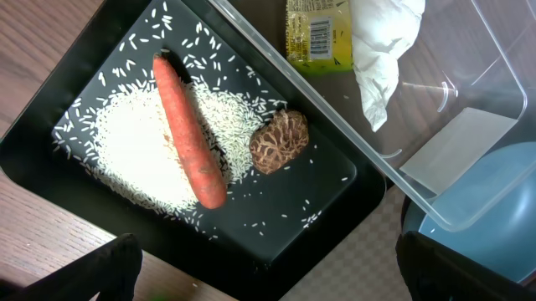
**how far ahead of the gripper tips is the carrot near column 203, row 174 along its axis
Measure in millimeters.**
Something like 126 mm.

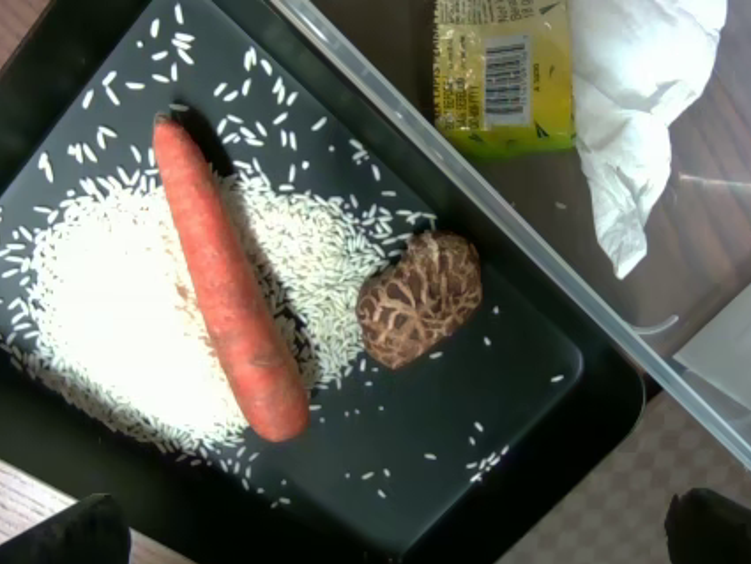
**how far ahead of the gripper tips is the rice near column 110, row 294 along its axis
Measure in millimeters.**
Something like 146 mm.

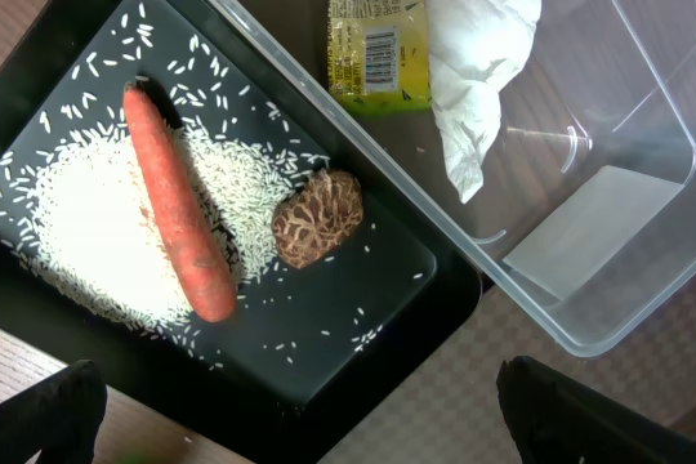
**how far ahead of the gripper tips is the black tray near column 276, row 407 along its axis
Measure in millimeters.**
Something like 150 mm.

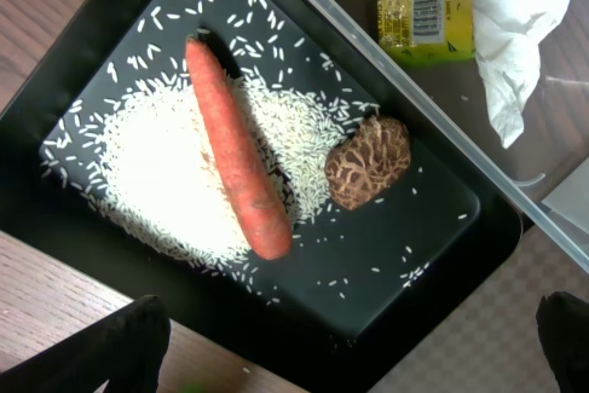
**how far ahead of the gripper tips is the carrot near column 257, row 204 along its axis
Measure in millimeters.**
Something like 127 mm.

